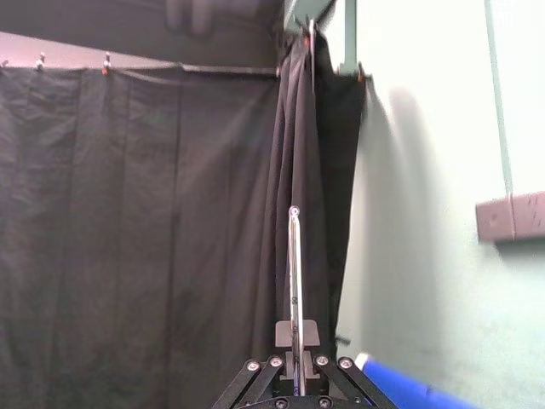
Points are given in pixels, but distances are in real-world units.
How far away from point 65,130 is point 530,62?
1428 millimetres

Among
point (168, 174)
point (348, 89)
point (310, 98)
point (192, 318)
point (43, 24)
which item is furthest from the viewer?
point (43, 24)

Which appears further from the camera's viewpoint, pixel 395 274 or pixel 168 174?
pixel 168 174

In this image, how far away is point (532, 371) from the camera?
638mm

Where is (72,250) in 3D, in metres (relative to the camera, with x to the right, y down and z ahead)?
(-0.705, 0.139, 1.155)

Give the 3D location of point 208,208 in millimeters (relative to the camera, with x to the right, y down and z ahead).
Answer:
(-246, -6, 1223)

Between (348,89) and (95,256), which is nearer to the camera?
(95,256)

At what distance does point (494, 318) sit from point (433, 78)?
673 mm

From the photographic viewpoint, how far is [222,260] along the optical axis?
1191 millimetres

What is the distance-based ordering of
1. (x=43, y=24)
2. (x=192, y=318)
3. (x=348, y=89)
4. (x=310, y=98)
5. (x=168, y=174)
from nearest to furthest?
(x=310, y=98) → (x=192, y=318) → (x=168, y=174) → (x=348, y=89) → (x=43, y=24)

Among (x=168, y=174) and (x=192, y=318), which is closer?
(x=192, y=318)

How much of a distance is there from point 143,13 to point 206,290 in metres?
2.435

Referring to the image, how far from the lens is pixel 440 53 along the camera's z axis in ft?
3.142

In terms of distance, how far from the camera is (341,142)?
1307mm

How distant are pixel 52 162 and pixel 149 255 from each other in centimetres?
50.2

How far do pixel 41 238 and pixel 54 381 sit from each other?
473 millimetres

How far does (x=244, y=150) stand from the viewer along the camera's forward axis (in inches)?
50.16

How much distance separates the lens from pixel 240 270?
1.162m

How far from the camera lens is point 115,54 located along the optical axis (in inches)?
96.92

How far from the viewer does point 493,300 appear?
28.71 inches

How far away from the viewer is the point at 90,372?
108.7 centimetres

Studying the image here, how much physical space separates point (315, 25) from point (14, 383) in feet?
4.949

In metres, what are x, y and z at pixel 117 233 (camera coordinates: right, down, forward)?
(-0.560, 0.084, 1.177)
